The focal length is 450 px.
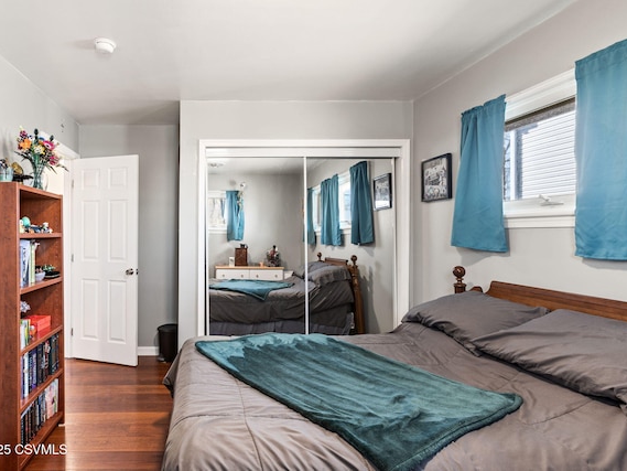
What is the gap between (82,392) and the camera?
3591 mm

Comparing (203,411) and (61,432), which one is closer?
(203,411)

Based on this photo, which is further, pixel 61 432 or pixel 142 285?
pixel 142 285

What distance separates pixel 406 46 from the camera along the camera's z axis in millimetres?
2915

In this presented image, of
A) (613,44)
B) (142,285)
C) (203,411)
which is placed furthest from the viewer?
(142,285)

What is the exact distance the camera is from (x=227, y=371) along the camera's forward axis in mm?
2002

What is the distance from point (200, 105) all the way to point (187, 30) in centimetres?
138

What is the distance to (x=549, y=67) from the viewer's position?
8.22 feet

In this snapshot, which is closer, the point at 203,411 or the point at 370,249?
the point at 203,411

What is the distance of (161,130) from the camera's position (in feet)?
15.9

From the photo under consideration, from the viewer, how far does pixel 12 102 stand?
3207 millimetres

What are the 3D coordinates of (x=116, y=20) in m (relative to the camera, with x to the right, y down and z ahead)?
(-1.10, -1.20, 2.52)

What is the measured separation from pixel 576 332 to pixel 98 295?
4181 mm

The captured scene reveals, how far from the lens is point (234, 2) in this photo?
2.33 metres

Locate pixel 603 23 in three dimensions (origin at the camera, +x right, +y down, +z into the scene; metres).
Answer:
(1.42, -1.04, 2.16)

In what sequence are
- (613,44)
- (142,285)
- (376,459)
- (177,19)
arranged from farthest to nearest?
(142,285), (177,19), (613,44), (376,459)

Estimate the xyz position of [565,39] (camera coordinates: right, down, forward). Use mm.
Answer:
(1366, -1061, 2381)

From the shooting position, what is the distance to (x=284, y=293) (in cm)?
410

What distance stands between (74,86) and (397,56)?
8.32 feet

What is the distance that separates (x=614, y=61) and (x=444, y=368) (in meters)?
1.63

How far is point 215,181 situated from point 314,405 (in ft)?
9.38

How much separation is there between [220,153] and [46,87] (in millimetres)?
1438

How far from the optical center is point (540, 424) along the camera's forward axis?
4.76 ft
